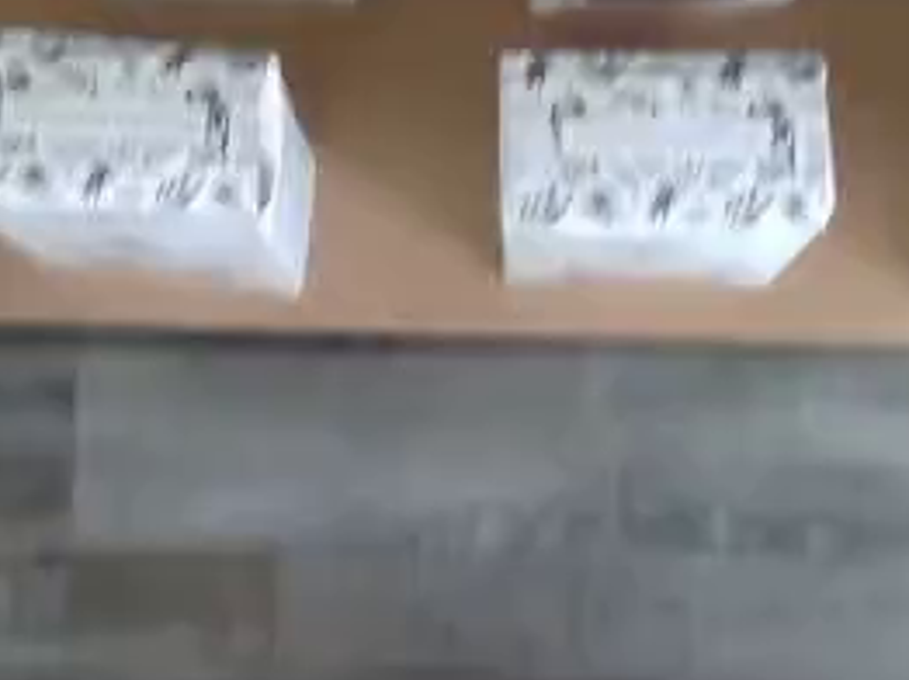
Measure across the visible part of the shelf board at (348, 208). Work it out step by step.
Actual span ≈ 15.1 cm
Opposite edges: (345, 330), (353, 8)
Span in pixels = √((353 - 345)² + (330 - 8)²) = 322 px
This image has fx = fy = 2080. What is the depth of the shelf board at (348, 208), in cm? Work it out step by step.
Depth = focal length × actual span / span in pixels = 2080 × 15.1 / 322 = 97.5 cm
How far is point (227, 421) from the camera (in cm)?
101.0
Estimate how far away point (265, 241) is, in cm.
82.0
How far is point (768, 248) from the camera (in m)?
0.825
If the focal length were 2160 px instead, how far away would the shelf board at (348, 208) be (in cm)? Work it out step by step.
Depth = focal length × actual span / span in pixels = 2160 × 15.1 / 322 = 101.3 cm
